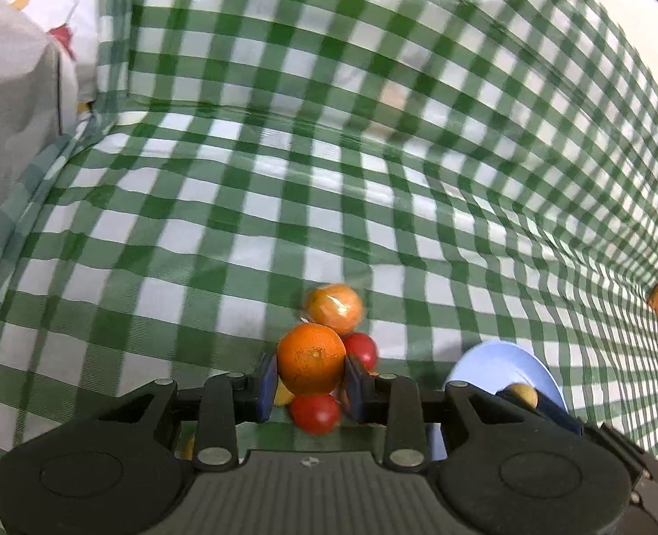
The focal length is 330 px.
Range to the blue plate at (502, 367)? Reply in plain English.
The depth is 27.6 cm.
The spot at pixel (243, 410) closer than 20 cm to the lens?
Yes
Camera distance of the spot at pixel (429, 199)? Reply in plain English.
I'd say 38.5 cm.
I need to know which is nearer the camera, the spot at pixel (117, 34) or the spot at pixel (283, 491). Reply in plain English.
That would be the spot at pixel (283, 491).
